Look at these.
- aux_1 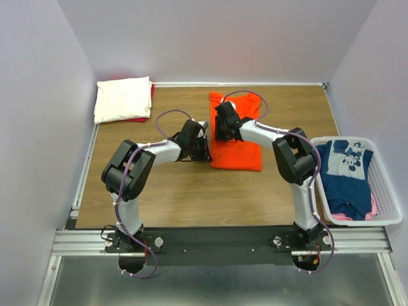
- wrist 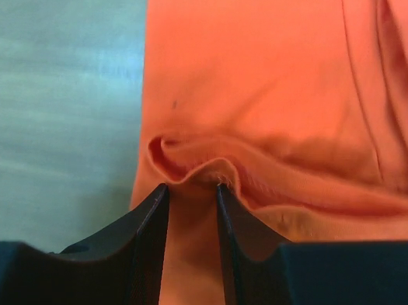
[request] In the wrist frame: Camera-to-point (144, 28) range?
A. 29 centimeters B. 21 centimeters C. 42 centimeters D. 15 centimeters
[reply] D
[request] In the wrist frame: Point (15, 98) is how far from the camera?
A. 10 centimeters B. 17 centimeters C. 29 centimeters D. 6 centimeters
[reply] B
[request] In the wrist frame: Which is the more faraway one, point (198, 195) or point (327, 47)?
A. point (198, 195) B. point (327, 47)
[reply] A
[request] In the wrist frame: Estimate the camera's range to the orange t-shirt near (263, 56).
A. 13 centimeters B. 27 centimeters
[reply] A
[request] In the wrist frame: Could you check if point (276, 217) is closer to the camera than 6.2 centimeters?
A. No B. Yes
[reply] A
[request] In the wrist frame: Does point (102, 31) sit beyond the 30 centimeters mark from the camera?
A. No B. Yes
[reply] A
